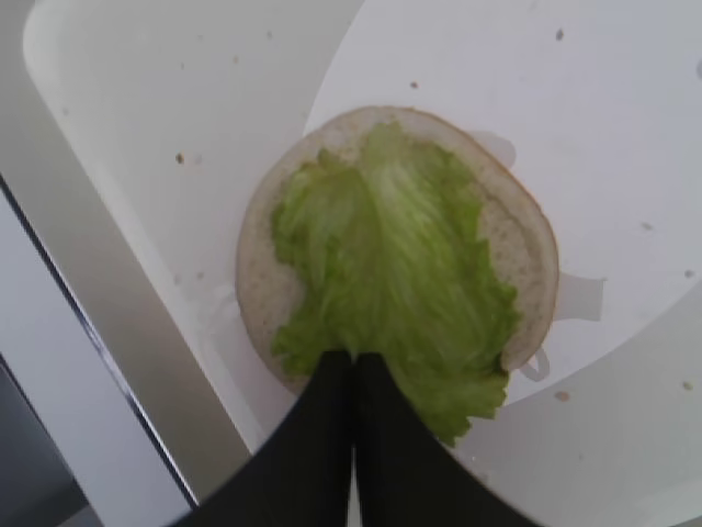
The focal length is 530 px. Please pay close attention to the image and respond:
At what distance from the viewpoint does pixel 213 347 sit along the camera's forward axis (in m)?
0.178

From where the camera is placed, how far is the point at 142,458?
0.194 metres

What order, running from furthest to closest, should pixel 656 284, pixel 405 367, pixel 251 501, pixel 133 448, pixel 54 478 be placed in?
pixel 54 478, pixel 133 448, pixel 656 284, pixel 405 367, pixel 251 501

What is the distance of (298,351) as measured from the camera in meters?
0.142

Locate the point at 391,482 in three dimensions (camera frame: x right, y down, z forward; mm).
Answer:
(5, 31, 70)

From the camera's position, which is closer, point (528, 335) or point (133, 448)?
point (528, 335)

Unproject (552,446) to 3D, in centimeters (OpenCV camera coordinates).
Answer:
(6.0, 6.0, 16.4)

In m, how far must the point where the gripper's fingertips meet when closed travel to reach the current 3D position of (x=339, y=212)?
0.036

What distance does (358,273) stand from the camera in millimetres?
129

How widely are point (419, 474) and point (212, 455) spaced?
12.1 centimetres

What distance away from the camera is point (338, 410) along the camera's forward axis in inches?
3.60

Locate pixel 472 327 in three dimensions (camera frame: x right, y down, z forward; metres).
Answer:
(0.028, 0.019, 0.128)

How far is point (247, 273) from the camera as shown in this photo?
156 millimetres

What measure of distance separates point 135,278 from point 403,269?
95 millimetres

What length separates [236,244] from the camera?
0.170 meters

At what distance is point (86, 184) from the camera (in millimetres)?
174

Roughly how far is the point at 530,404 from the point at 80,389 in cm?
15.4

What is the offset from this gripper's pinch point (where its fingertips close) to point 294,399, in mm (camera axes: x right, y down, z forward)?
(-19, 25, 54)

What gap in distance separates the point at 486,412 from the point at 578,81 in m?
0.091

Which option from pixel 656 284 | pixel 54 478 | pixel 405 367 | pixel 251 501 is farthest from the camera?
pixel 54 478

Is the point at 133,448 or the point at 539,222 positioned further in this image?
the point at 133,448

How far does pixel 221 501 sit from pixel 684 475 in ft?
0.495

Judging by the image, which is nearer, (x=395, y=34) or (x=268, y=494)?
(x=268, y=494)

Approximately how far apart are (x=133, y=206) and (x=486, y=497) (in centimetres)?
14.6

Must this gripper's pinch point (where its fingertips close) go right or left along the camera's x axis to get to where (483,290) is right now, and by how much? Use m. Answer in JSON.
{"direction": "right", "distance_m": 0.032}

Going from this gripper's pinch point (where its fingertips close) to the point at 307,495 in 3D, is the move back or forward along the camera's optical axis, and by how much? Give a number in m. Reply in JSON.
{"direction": "back", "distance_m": 0.055}

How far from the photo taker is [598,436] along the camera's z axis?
161 mm
